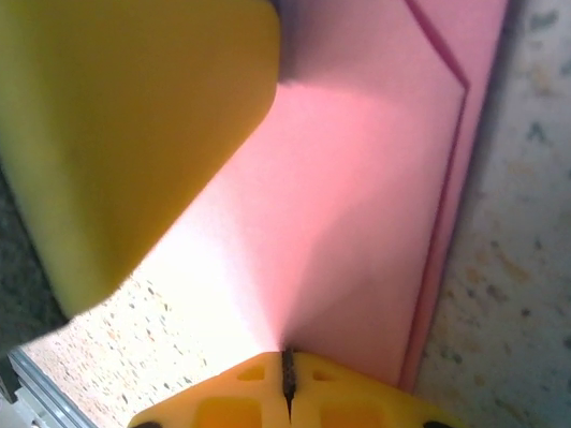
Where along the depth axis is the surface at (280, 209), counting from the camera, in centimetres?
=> 7.5 centimetres
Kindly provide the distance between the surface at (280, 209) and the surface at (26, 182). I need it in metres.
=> 0.048 metres
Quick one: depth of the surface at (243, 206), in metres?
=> 0.081 metres
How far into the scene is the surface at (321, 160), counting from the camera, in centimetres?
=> 6.5 centimetres
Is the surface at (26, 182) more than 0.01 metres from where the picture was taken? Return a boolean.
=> True
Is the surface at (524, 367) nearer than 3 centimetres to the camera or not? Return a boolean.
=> False
